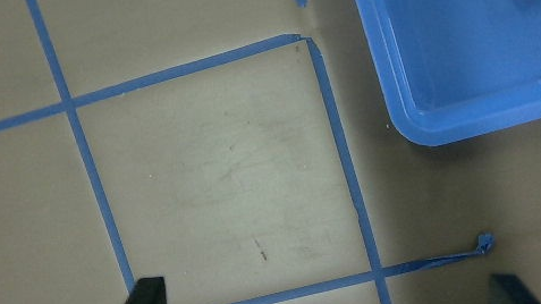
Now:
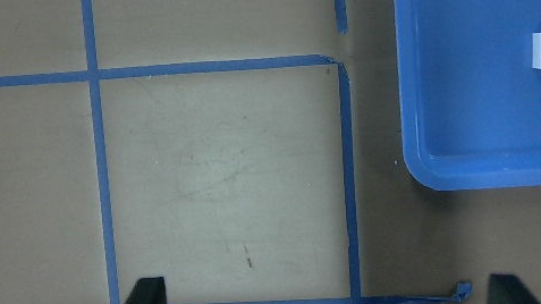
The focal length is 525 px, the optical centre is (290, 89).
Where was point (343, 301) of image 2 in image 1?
[364, 275]
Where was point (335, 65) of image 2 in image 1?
[303, 41]
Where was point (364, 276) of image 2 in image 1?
[381, 246]
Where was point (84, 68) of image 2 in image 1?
[58, 100]
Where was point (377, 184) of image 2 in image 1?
[372, 152]
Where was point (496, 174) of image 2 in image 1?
[489, 116]
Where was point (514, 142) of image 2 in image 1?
[505, 78]
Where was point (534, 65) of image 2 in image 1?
out of view
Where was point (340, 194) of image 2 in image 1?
[338, 170]
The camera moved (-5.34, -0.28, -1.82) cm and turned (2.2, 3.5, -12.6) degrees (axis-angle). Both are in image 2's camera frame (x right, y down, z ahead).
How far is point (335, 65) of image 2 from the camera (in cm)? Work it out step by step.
Same point in image 1: (303, 41)
Lens distortion: small
With the camera's turn undone = (303, 41) rotated by (-2.2, -3.5, 12.6) degrees = (279, 62)
Shift in x = 279 − 335 = -56 px
Pixels from centre = 279 − 290 = -11 px
Depth = (focal length × move right − pixels from centre × move ahead) ÷ shift = (525 × (-5.34) − (-11) × (-1.82)) ÷ (-56) = (-2803.5 − 20.02) ÷ (-56) = -2823.52 ÷ (-56) = 50.4 cm
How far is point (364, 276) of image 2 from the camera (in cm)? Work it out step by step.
Same point in image 1: (381, 246)
Lens distortion: small
With the camera's turn undone = (381, 246) rotated by (-2.2, -3.5, 12.6) degrees = (311, 280)
Shift in x = 311 − 364 = -53 px
Pixels from centre = 311 − 290 = 21 px
Depth = (focal length × move right − pixels from centre × move ahead) ÷ shift = (525 × (-5.34) − 21 × (-1.82)) ÷ (-53) = (-2803.5 − (-38.22)) ÷ (-53) = -2765.28 ÷ (-53) = 52.2 cm
